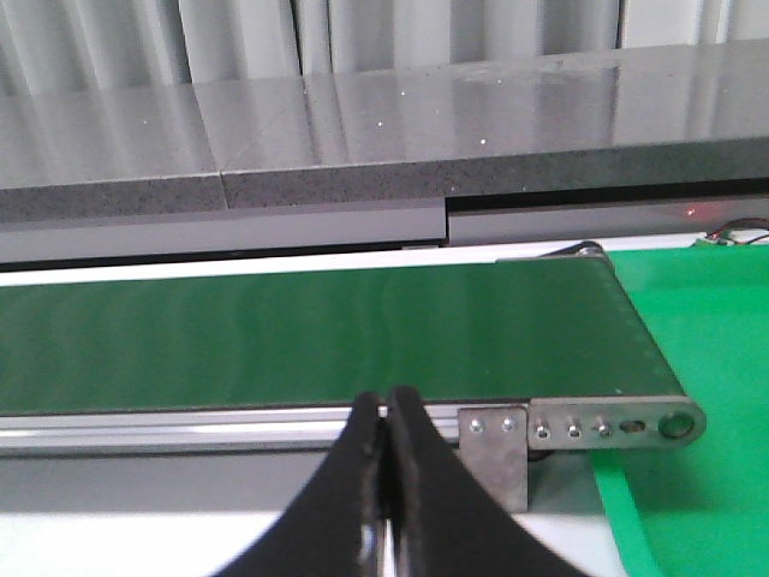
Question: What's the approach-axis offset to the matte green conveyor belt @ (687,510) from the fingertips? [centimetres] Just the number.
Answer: 14.6

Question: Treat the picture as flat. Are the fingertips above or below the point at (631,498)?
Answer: above

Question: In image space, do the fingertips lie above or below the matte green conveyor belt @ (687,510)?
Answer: above

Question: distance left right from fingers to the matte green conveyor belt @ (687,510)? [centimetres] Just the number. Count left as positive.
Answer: -15.2

